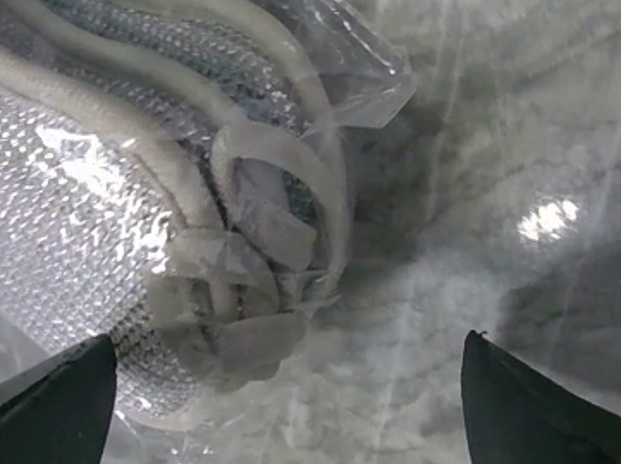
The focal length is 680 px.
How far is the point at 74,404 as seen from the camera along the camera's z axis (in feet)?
0.40

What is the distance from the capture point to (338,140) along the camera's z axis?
5.35 inches

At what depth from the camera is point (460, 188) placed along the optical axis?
0.15 meters

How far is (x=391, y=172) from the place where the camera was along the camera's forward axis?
0.15m

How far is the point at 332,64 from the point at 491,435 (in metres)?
0.08

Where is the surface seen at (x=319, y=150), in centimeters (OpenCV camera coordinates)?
(0.2, -1.6, 13.3)

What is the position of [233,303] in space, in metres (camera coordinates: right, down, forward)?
(-0.015, 0.014, 0.130)

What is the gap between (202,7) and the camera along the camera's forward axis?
14.2 centimetres

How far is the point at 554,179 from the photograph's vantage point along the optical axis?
0.13 m

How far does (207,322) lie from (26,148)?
50 mm

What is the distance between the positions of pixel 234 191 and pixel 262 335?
1.22 inches

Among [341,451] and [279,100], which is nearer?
[279,100]

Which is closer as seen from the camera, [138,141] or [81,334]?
[138,141]

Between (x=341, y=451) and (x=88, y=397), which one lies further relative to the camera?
(x=341, y=451)

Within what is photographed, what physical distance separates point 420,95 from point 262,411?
117 millimetres

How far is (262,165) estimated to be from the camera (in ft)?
0.42

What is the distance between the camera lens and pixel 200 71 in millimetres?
133

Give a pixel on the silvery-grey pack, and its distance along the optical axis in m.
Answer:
[74, 153], 0.129 m
